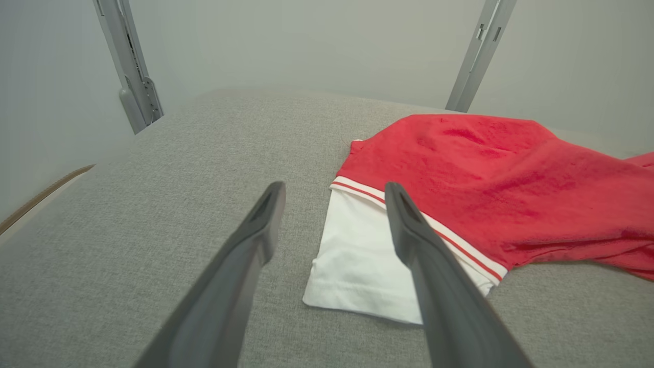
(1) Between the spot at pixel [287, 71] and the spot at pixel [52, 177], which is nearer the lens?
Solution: spot at pixel [52, 177]
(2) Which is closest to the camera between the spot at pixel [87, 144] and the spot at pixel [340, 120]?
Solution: spot at pixel [340, 120]
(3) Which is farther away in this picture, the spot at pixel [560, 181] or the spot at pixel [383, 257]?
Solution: spot at pixel [560, 181]
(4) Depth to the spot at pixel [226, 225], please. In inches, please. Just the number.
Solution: 8.4
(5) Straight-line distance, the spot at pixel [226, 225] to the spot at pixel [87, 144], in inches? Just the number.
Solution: 24.4
